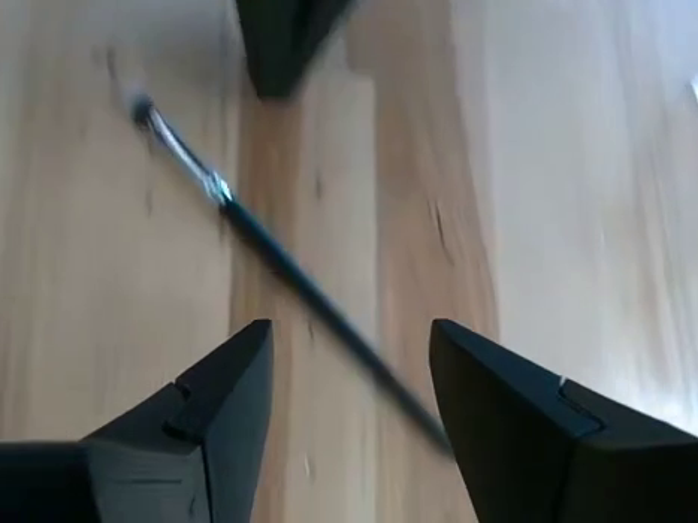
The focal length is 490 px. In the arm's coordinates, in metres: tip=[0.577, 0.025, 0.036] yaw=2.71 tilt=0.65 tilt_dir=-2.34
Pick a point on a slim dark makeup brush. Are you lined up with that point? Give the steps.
Slim dark makeup brush: at (274, 254)
Spot straight below the gripper: (323, 344)
Gap right in the picture ≈ -0.015 m
Gap up in the picture ≈ 0.024 m
Picture right, in the arm's axes = (cos(yaw), sin(yaw)) = (cos(2.71), sin(2.71)) = (-0.908, 0.418)
Picture up, in the arm's axes = (-sin(yaw), cos(yaw)) = (-0.418, -0.908)
Move = gap right * picture right + gap up * picture up = -0.015 * (-0.908, 0.418) + 0.024 * (-0.418, -0.908) = (0.004, -0.028) m
Goal = tip + move = (0.577, 0.025) + (0.004, -0.028) = (0.581, -0.003) m
Length of the move = sqrt(0.004^2 + (-0.028)^2) = 0.028 m
Lined up (within 0.02 m)? 0.028 >= 0.02, so no
